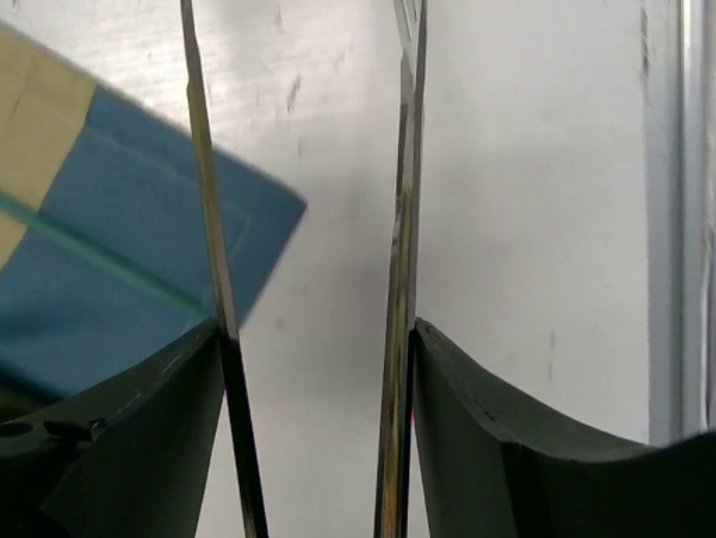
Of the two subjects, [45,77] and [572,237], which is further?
[572,237]

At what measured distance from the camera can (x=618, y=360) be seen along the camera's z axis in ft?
0.980

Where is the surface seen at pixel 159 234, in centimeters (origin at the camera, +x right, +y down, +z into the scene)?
(-9.3, -1.6, 25.4)

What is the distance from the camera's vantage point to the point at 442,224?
0.270 meters

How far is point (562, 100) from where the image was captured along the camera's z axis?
263mm

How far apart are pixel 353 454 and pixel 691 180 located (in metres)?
0.226

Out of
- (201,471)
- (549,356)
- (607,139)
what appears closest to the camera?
(201,471)

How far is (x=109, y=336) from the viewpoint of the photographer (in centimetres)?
26.2

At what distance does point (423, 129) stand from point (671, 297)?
163 millimetres

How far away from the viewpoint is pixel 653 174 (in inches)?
10.94

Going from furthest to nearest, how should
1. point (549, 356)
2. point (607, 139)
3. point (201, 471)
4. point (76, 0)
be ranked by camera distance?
point (549, 356) → point (607, 139) → point (76, 0) → point (201, 471)

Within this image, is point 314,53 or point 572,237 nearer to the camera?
point 314,53

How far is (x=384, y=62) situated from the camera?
0.819 feet

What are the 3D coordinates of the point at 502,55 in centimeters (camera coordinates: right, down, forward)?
(6.7, -9.9, 25.5)

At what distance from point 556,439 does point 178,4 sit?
0.772 ft

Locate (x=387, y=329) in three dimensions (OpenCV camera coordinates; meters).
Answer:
(0.015, 0.031, 0.280)

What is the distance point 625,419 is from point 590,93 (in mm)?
178

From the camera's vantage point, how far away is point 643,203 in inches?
11.03

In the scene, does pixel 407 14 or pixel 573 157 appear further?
pixel 573 157

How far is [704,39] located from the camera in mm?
268

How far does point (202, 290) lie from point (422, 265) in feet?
0.355

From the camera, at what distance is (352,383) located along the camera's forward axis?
28.4cm

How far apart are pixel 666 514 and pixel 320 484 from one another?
27.8 centimetres
